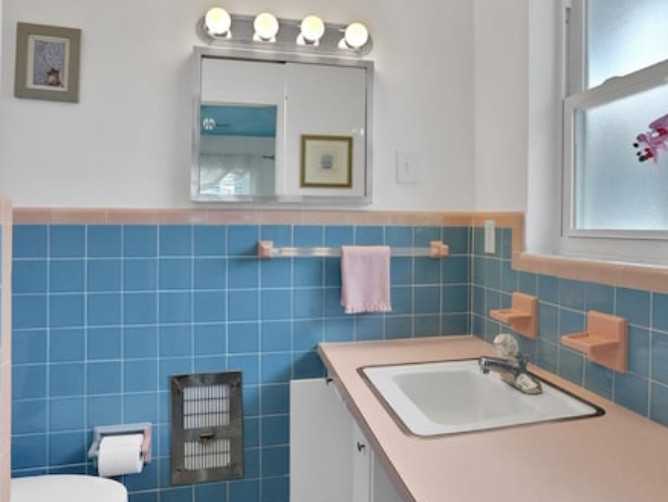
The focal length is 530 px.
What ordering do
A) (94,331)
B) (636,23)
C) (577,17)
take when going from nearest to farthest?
(636,23) → (577,17) → (94,331)

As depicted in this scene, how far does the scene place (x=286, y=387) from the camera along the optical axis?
1972mm

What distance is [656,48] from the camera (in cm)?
124

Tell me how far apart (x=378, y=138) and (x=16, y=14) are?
4.06 ft

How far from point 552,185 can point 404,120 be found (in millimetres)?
634

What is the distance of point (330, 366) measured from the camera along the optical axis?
1681 millimetres

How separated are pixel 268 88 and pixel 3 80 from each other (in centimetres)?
82

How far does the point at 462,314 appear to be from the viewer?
81.2 inches

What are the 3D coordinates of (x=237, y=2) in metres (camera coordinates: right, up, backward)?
(-0.34, 0.88, -1.91)

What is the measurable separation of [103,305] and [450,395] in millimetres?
1174

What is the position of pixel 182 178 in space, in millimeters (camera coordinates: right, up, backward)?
(-515, 252, -1891)

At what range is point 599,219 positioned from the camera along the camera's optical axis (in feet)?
4.83

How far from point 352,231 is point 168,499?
112cm

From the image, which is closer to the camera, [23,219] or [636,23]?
[636,23]

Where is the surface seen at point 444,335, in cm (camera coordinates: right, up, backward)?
(43, -33, -205)

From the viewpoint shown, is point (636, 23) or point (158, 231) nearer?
point (636, 23)

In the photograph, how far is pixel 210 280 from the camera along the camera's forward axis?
1.91m

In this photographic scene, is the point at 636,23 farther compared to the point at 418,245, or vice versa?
the point at 418,245

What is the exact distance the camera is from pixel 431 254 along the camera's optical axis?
6.56 feet

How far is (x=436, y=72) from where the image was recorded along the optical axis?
2012 mm

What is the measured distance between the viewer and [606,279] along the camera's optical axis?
1.23 metres

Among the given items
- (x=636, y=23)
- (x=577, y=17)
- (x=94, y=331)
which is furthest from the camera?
(x=94, y=331)

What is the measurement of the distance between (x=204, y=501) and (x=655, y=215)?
1.73 metres
